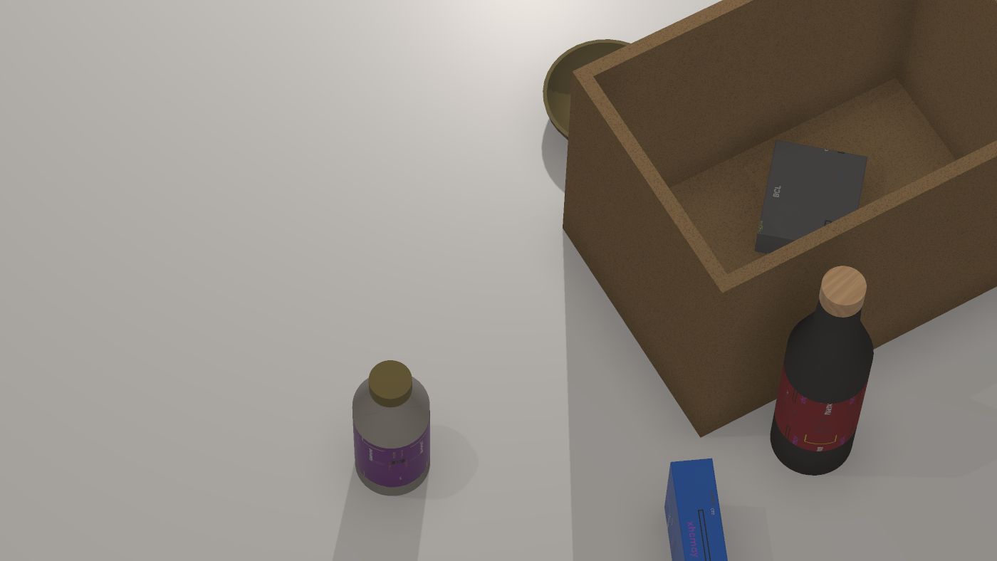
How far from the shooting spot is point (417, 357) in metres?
2.525

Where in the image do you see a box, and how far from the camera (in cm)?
[807, 192], 256.0 cm

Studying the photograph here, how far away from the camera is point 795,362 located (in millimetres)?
2366

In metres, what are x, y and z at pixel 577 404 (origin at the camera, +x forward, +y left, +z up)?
(2.509, -0.057, -0.090)

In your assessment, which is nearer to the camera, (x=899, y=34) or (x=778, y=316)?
(x=778, y=316)

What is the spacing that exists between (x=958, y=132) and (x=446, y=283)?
0.400 metres

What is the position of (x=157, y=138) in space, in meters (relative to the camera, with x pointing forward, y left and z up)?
(2.612, 0.259, 0.108)

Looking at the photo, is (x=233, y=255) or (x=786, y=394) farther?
(x=233, y=255)

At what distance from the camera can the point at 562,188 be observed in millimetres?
2596

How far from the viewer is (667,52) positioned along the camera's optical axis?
2.413m

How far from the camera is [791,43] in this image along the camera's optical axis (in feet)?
8.211

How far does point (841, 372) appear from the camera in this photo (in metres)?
2.353

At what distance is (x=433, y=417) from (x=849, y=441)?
302 millimetres

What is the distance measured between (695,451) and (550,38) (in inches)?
14.51

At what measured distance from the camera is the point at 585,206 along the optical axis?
2.502 m

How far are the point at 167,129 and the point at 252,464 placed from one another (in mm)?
291

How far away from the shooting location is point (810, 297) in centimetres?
238.9
